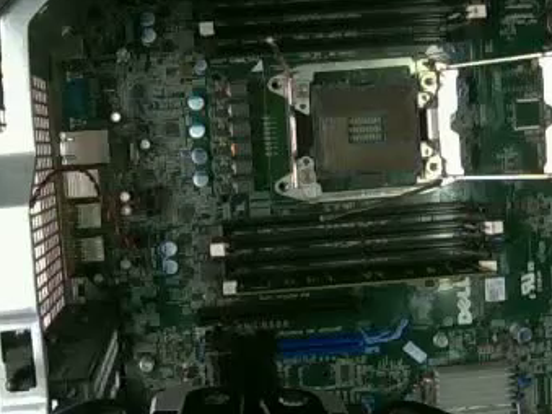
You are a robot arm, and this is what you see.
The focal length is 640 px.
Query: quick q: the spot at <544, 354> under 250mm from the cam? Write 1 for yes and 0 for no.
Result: 0
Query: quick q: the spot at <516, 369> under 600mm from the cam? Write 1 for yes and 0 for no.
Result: 1
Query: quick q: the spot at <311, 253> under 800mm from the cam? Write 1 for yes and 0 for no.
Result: 1
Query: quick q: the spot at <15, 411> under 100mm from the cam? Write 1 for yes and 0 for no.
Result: 0
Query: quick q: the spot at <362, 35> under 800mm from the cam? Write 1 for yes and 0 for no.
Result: 1
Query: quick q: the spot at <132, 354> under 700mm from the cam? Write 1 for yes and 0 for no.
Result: 1
